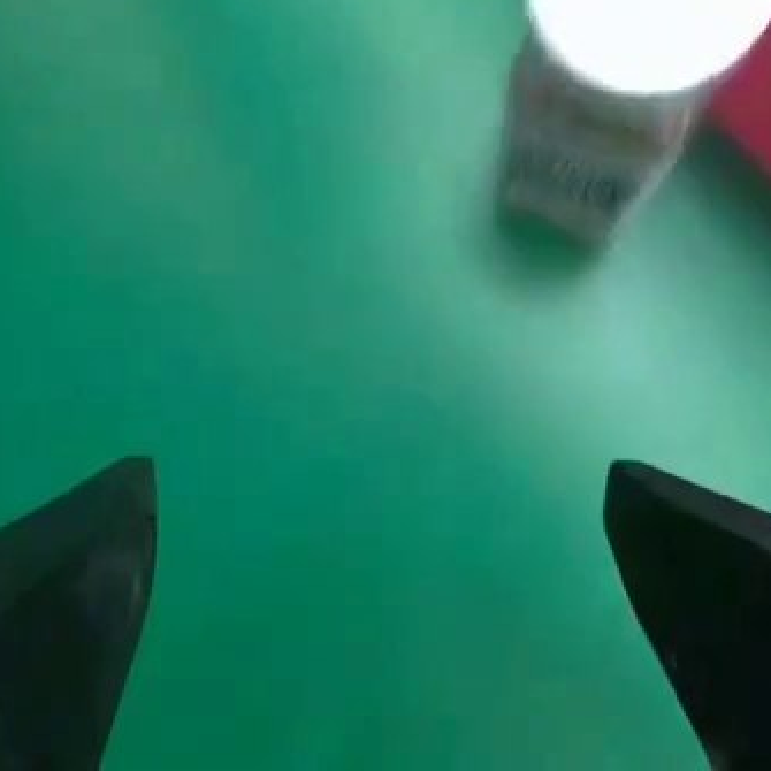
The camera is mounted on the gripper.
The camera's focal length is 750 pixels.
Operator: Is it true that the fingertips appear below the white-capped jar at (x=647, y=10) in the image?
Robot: yes
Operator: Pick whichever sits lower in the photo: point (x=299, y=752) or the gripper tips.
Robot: point (x=299, y=752)
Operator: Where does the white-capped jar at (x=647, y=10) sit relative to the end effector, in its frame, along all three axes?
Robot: 5.2 centimeters right, 6.8 centimeters up and 5.9 centimeters forward
